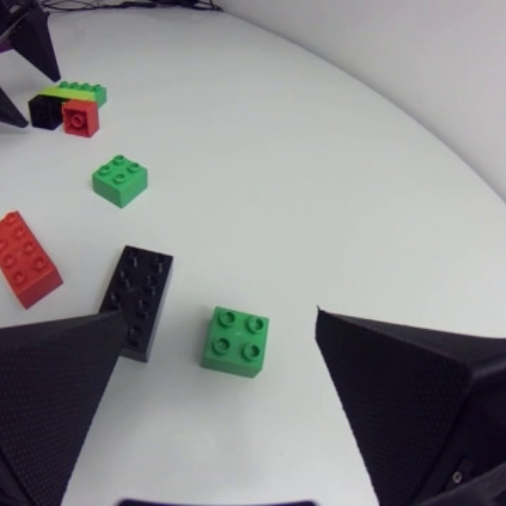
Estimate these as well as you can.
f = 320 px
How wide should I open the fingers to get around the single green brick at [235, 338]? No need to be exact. 3 cm
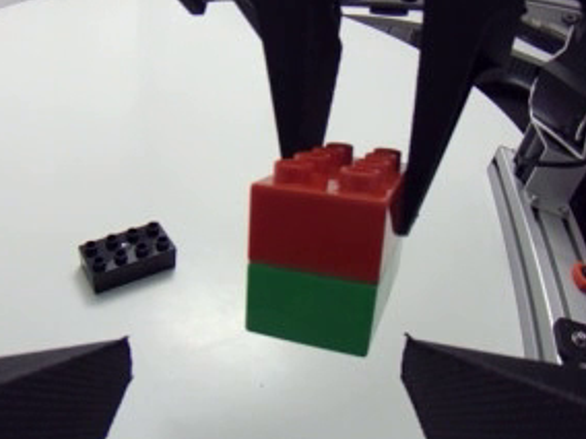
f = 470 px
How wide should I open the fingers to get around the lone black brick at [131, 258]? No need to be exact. 4 cm
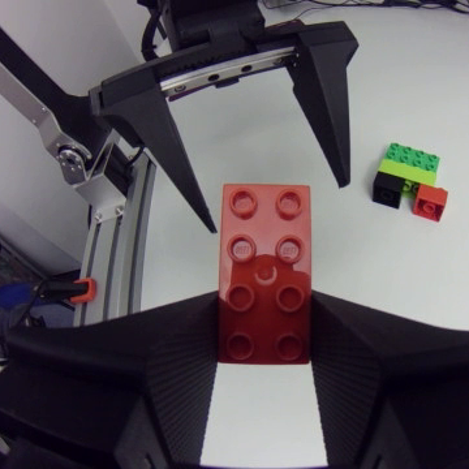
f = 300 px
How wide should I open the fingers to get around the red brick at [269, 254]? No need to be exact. 3 cm
